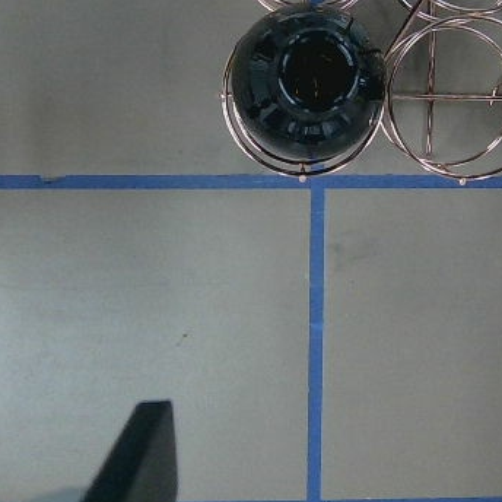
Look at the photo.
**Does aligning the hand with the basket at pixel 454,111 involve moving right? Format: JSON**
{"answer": true}

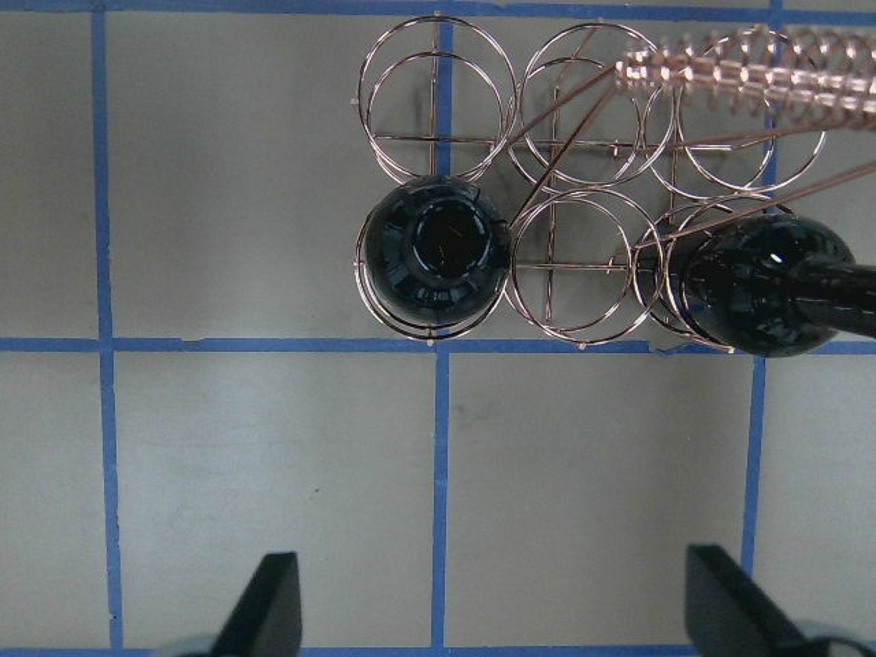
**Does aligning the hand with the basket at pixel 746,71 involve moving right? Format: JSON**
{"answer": true}

